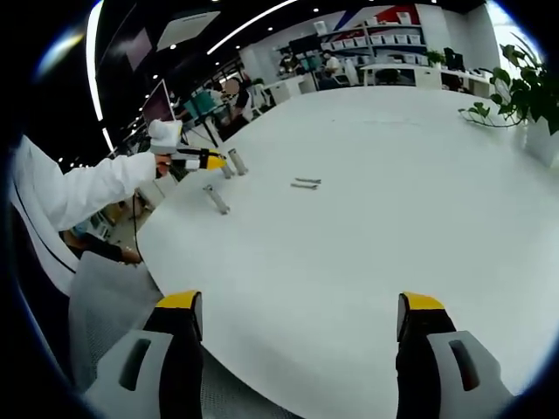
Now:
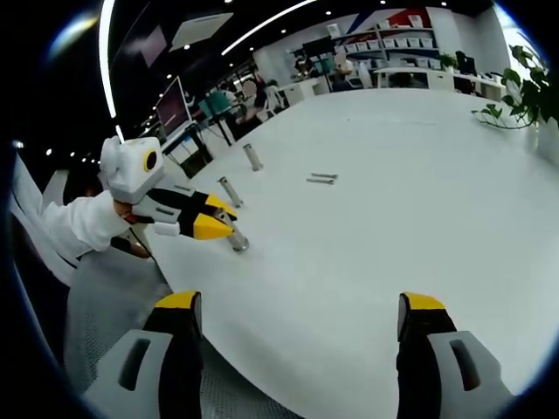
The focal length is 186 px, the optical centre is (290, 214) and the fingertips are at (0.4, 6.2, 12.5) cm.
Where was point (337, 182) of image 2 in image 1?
[321, 187]
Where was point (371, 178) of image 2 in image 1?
[356, 182]
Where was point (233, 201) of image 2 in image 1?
[219, 208]
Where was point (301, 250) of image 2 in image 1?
[288, 255]
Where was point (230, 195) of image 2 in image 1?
[215, 202]
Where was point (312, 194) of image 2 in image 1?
[297, 199]
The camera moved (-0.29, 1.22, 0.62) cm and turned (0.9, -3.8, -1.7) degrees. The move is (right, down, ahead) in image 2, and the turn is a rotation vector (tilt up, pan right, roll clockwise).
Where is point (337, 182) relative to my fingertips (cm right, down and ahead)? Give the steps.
Match in image 1: (321, 187)
Lens distortion: small
Without the rotation = (321, 187) rotated by (-0.9, 3.8, 1.7) degrees = (335, 191)
Disparity in y = 191 − 182 = 9 px, too small to triangulate
Depth by eye ≈ 28.3 cm
Right of the camera ≈ 7.4 cm
Down from the camera ≈ -5.1 cm
From the fingertips = (right, down, depth) − fingertips = (7.4, -5.1, 28.3) − (0.4, 6.2, 12.5) = (7.0, -11.3, 15.8) cm
If I closed now, would that point be between the fingertips? no
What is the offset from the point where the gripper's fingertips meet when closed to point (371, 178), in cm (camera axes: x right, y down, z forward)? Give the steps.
Match in image 1: (356, 182)
Lens distortion: small
Without the rotation = (356, 182) rotated by (-0.9, 3.8, 1.7) degrees = (371, 186)
Disparity in y = 186 − 178 = 8 px, too small to triangulate
Depth by eye ≈ 26.0 cm
Right of the camera ≈ 12.4 cm
Down from the camera ≈ -5.4 cm
From the fingertips = (right, down, depth) − fingertips = (12.4, -5.4, 26.0) − (0.4, 6.2, 12.5) = (12.0, -11.6, 13.5) cm
If I closed now, would that point be between the fingertips? no
